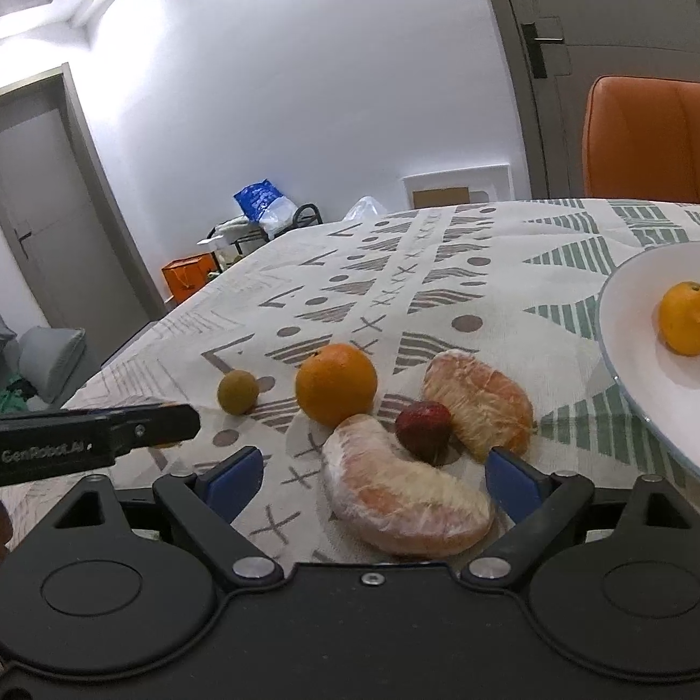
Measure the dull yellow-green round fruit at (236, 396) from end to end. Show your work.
Real span ~ 2.8 cm
Edges: (231, 415), (244, 370)
Span in pixels = sqrt((244 - 231)**2 + (415 - 370)**2) = 47 px
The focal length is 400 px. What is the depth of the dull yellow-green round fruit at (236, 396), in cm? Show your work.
Distance from the camera = focal length * real span / span in pixels = 400 * 2.8 / 47 = 23.8 cm
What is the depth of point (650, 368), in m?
0.15
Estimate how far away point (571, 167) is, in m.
1.31
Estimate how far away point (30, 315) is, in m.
1.68
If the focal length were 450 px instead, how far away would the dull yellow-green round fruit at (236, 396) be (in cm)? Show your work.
Distance from the camera = focal length * real span / span in pixels = 450 * 2.8 / 47 = 26.8 cm
